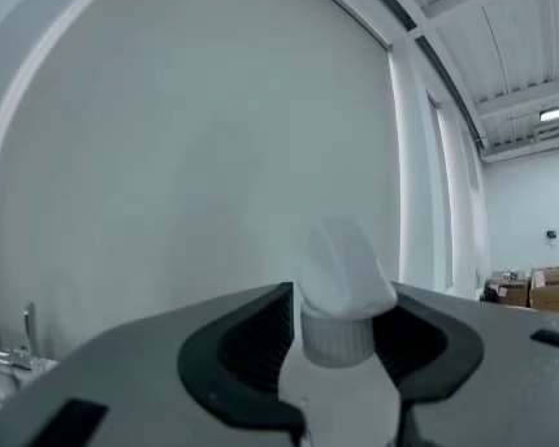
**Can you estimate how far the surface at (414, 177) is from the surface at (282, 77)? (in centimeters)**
It comes to 86.1 cm.

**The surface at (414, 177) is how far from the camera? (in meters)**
Roughly 0.902 m.

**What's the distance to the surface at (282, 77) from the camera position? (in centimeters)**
61.8 cm or so.

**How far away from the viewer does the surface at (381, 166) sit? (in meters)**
Around 0.896 m.

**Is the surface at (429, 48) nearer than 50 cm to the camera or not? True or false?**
False.

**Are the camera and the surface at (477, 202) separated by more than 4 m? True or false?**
False.

